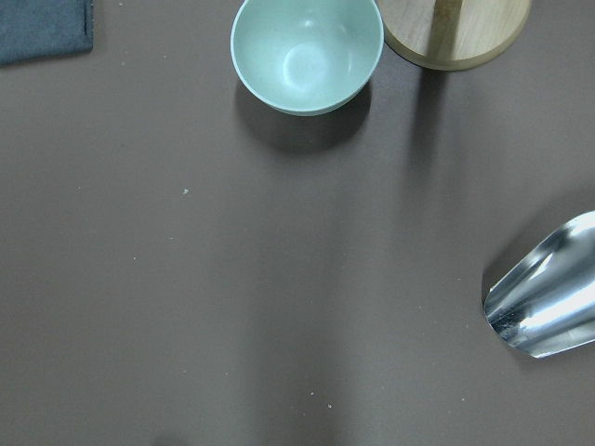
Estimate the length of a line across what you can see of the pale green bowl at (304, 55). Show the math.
True size: about 12.8 cm
Edges: (232, 57), (378, 57)
Size in the image = 378 - 232 = 146 px
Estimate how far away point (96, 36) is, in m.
0.46
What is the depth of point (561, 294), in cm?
36.6
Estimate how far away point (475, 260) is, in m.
0.39
